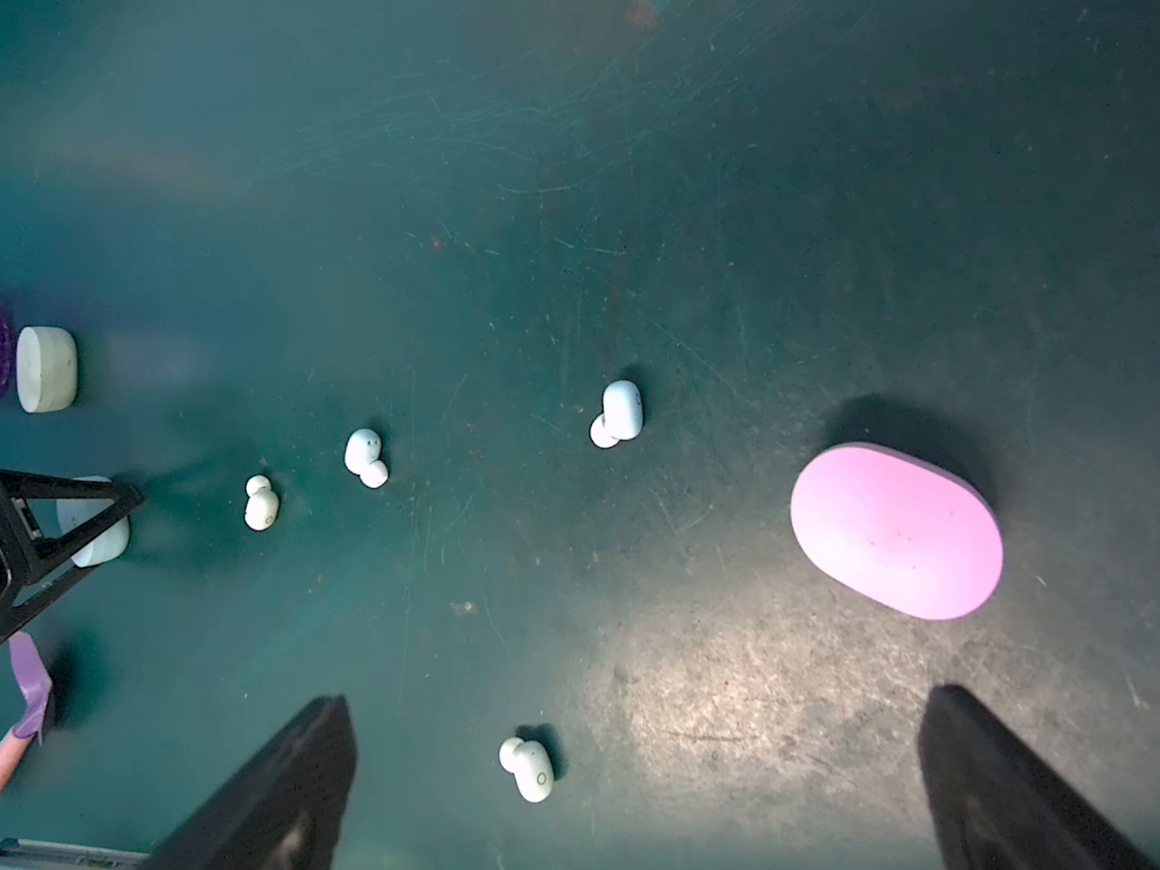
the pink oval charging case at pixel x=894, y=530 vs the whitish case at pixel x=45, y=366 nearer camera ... The pink oval charging case
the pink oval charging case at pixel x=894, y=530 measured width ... 4 centimeters
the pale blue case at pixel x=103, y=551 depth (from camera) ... 43 centimeters
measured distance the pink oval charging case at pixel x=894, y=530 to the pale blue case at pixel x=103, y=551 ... 50 centimeters
